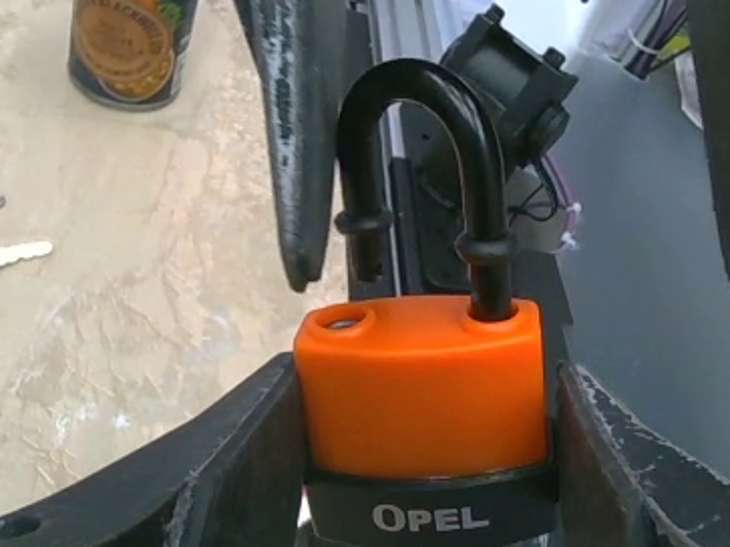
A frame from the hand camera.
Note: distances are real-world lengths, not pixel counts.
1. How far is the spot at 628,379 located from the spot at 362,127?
approximately 45.5 cm
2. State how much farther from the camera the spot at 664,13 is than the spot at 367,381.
approximately 66.1 cm
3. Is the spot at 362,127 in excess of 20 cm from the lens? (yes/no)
no
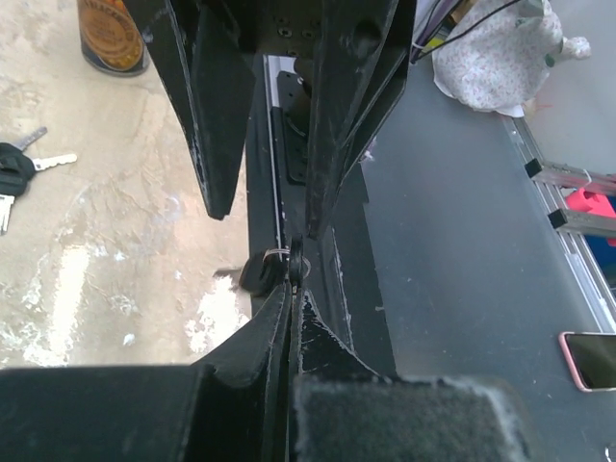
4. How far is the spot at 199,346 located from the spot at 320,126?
approximately 27.1 cm
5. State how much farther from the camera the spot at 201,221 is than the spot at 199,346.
approximately 5.9 cm
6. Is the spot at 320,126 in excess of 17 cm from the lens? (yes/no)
no
